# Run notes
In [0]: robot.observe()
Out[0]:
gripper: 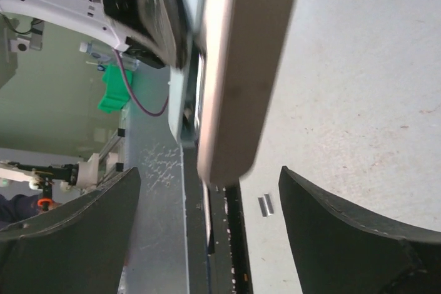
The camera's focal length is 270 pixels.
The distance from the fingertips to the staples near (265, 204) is 9 inches.
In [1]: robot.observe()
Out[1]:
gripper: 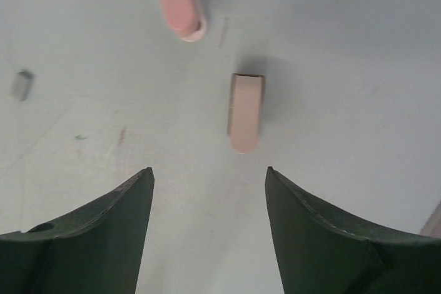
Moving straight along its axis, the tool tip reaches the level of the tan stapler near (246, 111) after 3 inches.
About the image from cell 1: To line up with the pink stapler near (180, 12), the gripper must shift left.
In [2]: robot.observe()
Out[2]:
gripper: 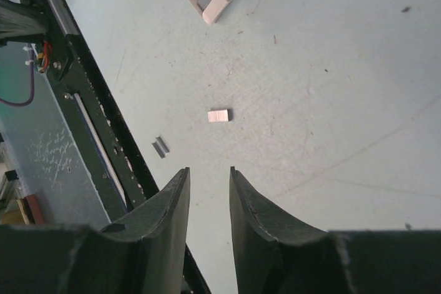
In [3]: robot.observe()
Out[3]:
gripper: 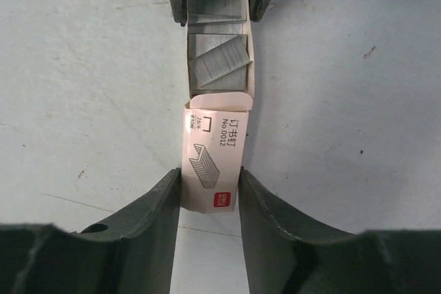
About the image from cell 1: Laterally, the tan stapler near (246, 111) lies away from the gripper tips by 1 inch right.
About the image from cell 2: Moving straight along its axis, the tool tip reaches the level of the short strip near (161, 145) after 6 inches.
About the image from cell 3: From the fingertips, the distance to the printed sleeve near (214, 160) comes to 1 inch.
